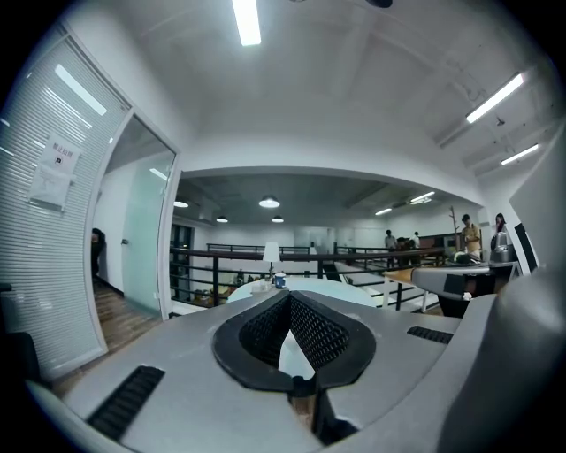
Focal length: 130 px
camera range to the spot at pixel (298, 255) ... 161 centimeters
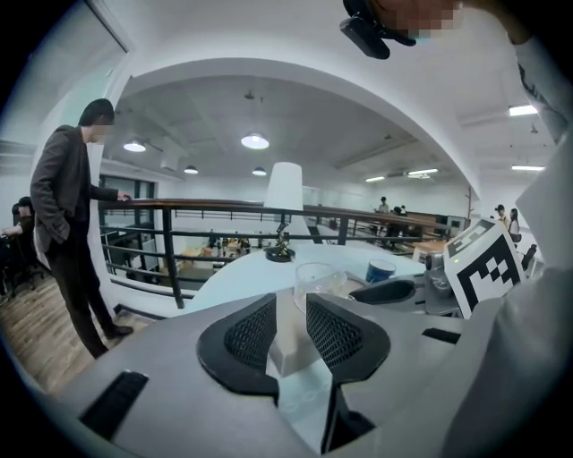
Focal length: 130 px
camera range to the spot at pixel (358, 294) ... 17 centimeters
